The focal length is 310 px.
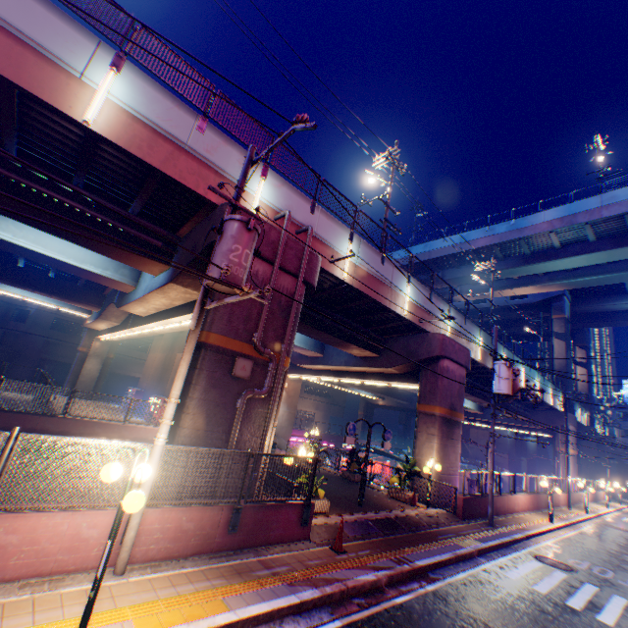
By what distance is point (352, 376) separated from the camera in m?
24.0

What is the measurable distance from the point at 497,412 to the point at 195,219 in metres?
46.5

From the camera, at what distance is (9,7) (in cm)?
732

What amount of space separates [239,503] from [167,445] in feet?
7.75

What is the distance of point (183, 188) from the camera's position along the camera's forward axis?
995 centimetres

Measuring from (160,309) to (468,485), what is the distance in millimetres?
23650

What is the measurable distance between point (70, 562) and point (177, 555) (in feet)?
6.39

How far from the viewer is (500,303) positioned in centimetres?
4759

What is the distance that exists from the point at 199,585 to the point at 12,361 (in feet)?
147

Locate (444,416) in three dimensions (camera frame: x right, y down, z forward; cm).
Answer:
(738, 582, 1781)

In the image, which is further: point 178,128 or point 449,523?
point 449,523

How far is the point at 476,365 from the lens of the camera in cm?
2467

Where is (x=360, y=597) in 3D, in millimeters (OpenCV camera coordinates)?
(1043, 6332, 7023)

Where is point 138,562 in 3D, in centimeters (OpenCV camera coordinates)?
(-345, 490, 618)

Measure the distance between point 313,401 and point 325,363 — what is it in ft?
147

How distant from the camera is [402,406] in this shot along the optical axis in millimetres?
53750

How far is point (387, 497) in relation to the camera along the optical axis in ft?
50.8

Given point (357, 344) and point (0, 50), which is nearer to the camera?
point (0, 50)

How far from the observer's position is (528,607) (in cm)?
814

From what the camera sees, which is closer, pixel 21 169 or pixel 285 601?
pixel 285 601

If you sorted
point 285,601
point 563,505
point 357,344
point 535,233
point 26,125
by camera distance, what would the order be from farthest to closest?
point 535,233 > point 563,505 > point 357,344 > point 26,125 > point 285,601

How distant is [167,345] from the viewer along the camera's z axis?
30953mm

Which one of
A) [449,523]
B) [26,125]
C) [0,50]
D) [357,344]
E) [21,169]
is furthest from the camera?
[357,344]
